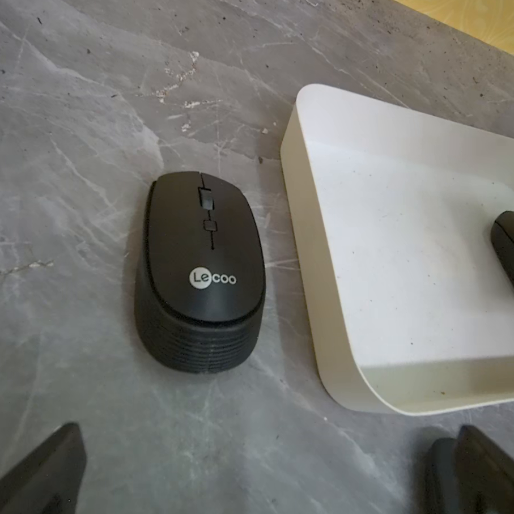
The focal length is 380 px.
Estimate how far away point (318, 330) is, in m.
0.195
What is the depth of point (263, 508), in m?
0.157
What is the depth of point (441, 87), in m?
0.420
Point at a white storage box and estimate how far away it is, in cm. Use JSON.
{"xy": [402, 182], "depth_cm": 30.3}
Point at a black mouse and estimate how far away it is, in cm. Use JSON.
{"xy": [201, 284], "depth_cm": 15.9}
